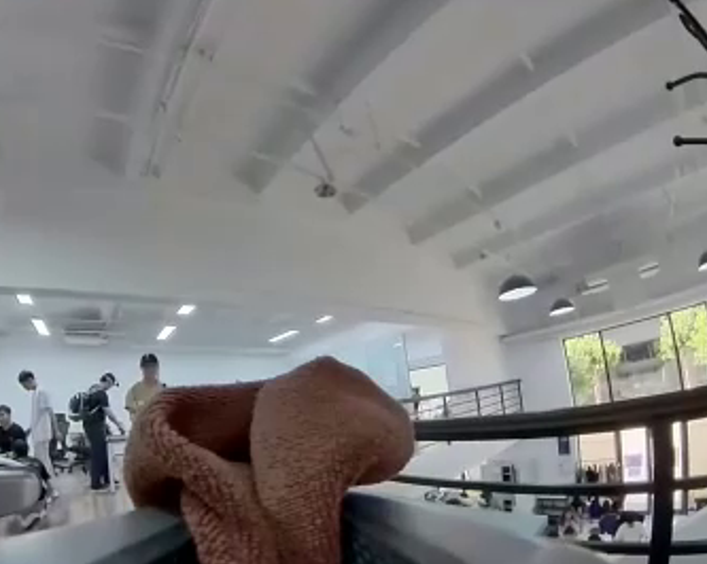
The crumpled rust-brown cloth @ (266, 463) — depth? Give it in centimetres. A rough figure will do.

8 centimetres

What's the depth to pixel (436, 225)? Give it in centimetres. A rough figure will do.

491 centimetres

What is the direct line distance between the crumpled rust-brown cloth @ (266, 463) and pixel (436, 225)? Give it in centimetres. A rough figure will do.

507 centimetres

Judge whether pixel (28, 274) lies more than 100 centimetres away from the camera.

Yes

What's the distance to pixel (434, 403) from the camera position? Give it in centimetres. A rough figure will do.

516 centimetres

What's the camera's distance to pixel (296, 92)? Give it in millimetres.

2705 millimetres

